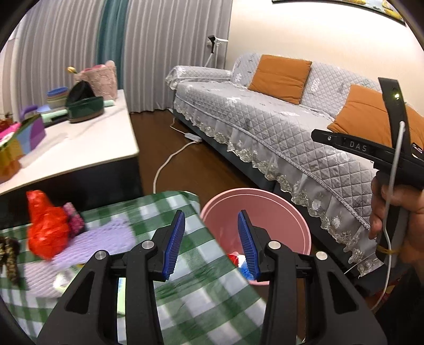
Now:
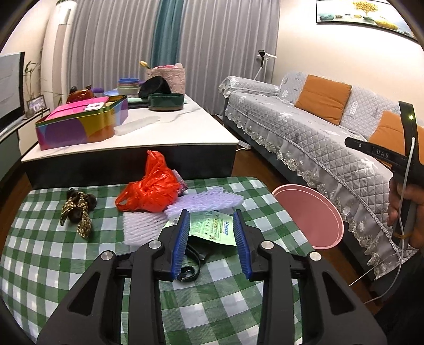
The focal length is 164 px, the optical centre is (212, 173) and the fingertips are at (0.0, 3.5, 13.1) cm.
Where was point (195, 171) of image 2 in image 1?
[105, 193]
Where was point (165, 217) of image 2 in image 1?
[55, 269]
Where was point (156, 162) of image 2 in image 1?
[34, 205]
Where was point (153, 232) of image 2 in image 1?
[48, 286]
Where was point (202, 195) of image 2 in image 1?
[98, 232]
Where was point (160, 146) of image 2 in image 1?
[58, 176]
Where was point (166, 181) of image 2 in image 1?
[45, 228]
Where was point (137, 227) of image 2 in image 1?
[36, 280]
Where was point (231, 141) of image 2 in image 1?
[131, 153]
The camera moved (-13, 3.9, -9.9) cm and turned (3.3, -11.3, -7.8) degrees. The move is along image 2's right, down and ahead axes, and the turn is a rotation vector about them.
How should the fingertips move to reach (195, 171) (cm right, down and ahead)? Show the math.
In image 1: (105, 193)
Lens distortion: too large to triangulate
Depth by eye ≈ 37.5 cm
Right of the camera = (x - centre x) × depth / focal length = (195 - 212) × 37.5 / 164 = -3.9 cm
Down from the camera = (y - centre y) × depth / focal length = (171 - 173) × 37.5 / 164 = -0.5 cm
From the fingertips = (right, down, depth) - fingertips = (-3.9, -0.5, 37.5) - (0.0, 3.5, 13.1) = (-3.9, -4.0, 24.4) cm
Would closing now pinch that exact spot? no
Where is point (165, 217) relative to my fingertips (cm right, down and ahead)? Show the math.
In image 1: (55, 269)
Lens distortion: too large to triangulate
Depth by eye ≈ 24.9 cm
Right of the camera ≈ -7.5 cm
Down from the camera ≈ 7.1 cm
From the fingertips = (right, down, depth) - fingertips = (-7.5, 7.1, 24.9) - (0.0, 3.5, 13.1) = (-7.5, 3.6, 11.8) cm
Would closing now pinch that exact spot? no
